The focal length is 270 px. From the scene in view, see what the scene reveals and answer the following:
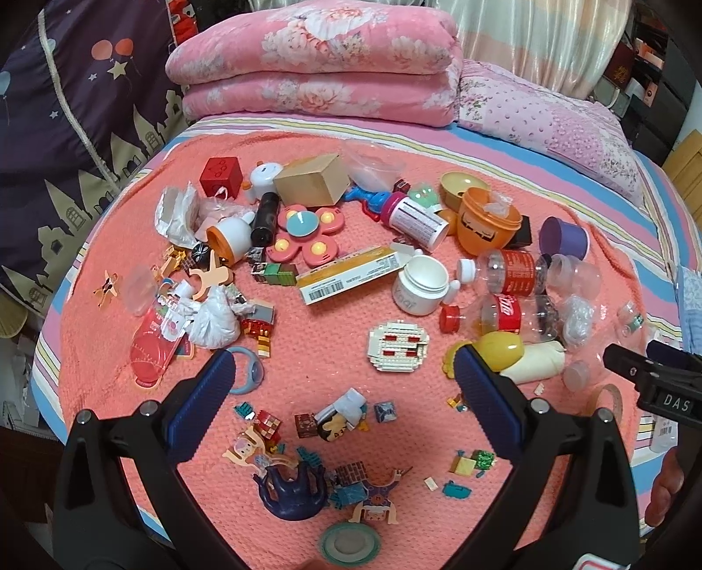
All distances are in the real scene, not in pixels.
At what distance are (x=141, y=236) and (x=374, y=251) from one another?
0.414 meters

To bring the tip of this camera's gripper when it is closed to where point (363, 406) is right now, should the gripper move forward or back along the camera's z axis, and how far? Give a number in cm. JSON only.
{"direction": "forward", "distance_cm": 13.5}

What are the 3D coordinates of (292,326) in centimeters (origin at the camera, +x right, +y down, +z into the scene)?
(-6.8, 5.9, 32.6)

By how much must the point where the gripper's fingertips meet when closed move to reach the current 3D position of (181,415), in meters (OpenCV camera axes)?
(-0.051, 0.008, -0.066)

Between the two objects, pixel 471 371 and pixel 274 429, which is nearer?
pixel 471 371

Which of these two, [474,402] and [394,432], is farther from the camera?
[394,432]

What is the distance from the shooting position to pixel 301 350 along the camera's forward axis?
30.8 cm

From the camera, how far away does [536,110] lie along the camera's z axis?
467 millimetres

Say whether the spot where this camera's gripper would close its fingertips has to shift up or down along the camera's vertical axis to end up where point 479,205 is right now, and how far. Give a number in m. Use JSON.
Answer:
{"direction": "up", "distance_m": 0.126}

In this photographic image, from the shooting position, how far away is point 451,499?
0.205m

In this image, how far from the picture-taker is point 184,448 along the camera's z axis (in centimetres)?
6.2

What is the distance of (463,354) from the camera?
0.101 metres

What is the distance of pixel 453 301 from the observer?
336 mm

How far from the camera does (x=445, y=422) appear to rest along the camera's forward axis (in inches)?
10.27

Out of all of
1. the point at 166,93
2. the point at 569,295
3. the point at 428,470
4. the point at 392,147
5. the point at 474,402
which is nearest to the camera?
the point at 474,402

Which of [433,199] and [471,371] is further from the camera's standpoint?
[433,199]

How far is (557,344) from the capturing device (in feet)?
0.849

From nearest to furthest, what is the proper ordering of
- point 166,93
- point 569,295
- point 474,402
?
point 474,402 < point 569,295 < point 166,93

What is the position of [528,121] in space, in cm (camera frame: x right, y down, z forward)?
(44.7, -38.8, 47.5)

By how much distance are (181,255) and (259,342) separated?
20.0cm

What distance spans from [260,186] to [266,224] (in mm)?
96

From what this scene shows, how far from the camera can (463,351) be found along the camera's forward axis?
0.332ft

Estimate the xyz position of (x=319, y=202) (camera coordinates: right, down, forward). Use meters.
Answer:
(-0.042, -0.113, 0.392)

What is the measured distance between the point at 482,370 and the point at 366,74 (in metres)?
0.596

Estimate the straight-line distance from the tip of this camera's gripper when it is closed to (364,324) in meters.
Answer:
0.193

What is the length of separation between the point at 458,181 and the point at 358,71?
0.322m

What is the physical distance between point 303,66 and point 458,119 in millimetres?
382
